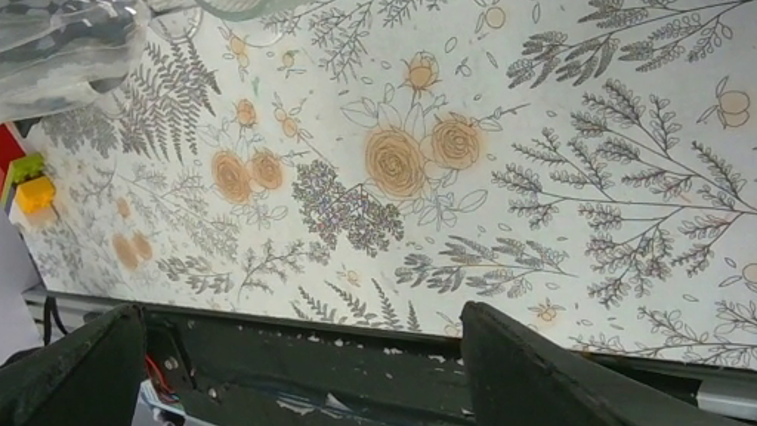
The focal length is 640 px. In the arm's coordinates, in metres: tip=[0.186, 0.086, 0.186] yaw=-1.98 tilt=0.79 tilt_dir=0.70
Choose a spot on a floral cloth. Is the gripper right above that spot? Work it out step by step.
Floral cloth: pixel (583, 130)
Going straight down, the gripper lands at: (600, 105)
Offset right in the picture ≈ -0.004 m
Offset up in the picture ≈ -0.013 m
Picture right, in the arm's axes = (cos(yaw), sin(yaw)) = (cos(-1.98), sin(-1.98)) = (-0.398, -0.917)
Picture up, in the arm's axes = (-sin(yaw), cos(yaw)) = (0.917, -0.398)
Move = offset right × picture right + offset up × picture up = -0.004 × (-0.398, -0.917) + (-0.013) × (0.917, -0.398) = (-0.010, 0.009) m
Target = tip + move = (0.186, 0.086) + (-0.010, 0.009) = (0.176, 0.095) m
Distance to move = √((-0.010)² + 0.009²) = 0.013 m
Lined up (within 0.02 m)? 0.013 < 0.02, so yes
